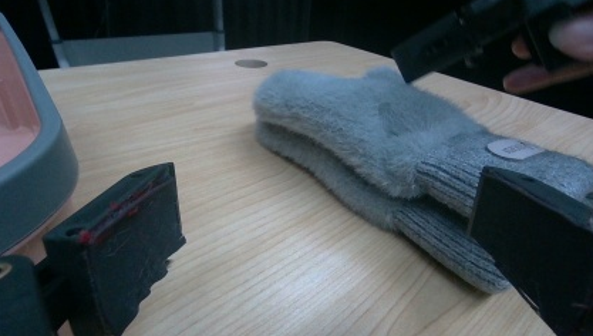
[request] Estimate the true distance between the spot at (x=218, y=133) and the ribbed cuff at (x=452, y=172). [mm]
[reply] 199 mm
[request] Report the depth value at the spot at (x=511, y=261). [mm]
[reply] 77 mm
[request] how far between the spot at (x=548, y=321) and the spot at (x=336, y=106)
[mm]
[reply] 151 mm
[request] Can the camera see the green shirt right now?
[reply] no
